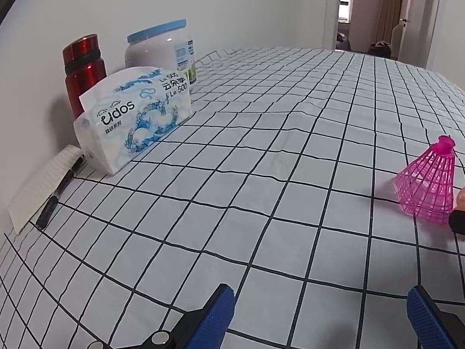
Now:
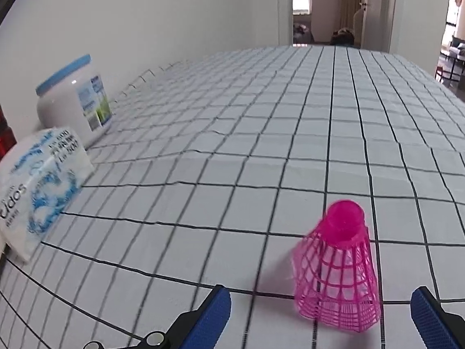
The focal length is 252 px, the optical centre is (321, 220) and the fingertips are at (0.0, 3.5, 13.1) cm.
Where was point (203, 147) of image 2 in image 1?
[308, 111]
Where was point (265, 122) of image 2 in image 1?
[350, 106]
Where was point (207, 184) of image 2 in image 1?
[320, 134]
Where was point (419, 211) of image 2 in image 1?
out of view
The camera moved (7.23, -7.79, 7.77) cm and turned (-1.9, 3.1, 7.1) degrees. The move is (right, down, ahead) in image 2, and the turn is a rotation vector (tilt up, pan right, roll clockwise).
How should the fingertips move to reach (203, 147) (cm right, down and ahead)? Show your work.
In image 1: (308, 111)
Lens distortion: too large to triangulate
Estimated depth ≈ 24.5 cm
Right of the camera ≈ -12.9 cm
Down from the camera ≈ -7.9 cm
From the fingertips = (right, down, depth) − fingertips = (-12.9, -7.9, 24.5) − (0.0, 3.5, 13.1) = (-12.9, -11.4, 11.4) cm
Between the fingers? no
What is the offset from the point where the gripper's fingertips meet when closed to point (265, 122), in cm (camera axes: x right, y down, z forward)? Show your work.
In image 1: (350, 106)
Lens distortion: too large to triangulate
Estimated depth ≈ 29.3 cm
Right of the camera ≈ -7.0 cm
Down from the camera ≈ -12.3 cm
From the fingertips = (right, down, depth) − fingertips = (-7.0, -12.3, 29.3) − (0.0, 3.5, 13.1) = (-7.0, -15.8, 16.2) cm
Between the fingers? no
